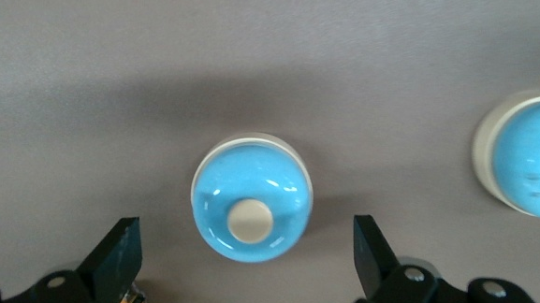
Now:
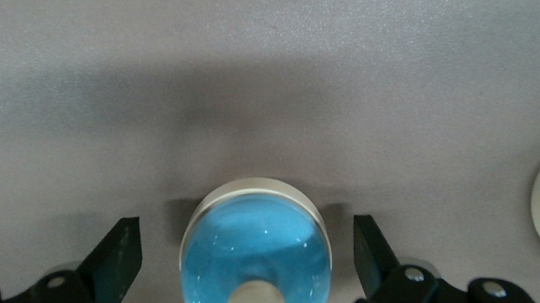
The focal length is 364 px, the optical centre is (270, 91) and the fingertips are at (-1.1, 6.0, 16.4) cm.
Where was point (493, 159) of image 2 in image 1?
[442, 118]
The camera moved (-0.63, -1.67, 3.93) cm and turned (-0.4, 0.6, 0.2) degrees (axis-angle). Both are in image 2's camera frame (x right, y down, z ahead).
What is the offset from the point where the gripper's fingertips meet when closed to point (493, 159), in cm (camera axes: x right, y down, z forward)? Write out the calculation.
Same point in image 1: (442, 118)
Lens distortion: small
With the camera's turn undone = (442, 118) rotated by (0.4, -0.6, -0.2) degrees = (437, 115)
Shift in x = 437 - 493 = -56 px
Pixels from centre = 437 - 270 = 167 px
Depth = (focal length * move right - pixels from centre * move ahead) / shift = (364 * (-0.63) - 167 * 3.93) / (-56) = (-229.32 - 656.31) / (-56) = -885.63 / (-56) = 15.8 cm
Right of the camera = (x - centre x) * depth / focal length = (493 - 270) * 15.8 / 364 = 9.7 cm
Down from the camera = (y - centre y) * depth / focal length = (159 - 91) * 15.8 / 364 = 3.0 cm
From the fingertips = (right, down, depth) - fingertips = (9.7, 3.0, 15.8) - (-1.1, 6.0, 16.4) = (10.8, -3.0, -0.6) cm
Is that point where the fingertips would close? no
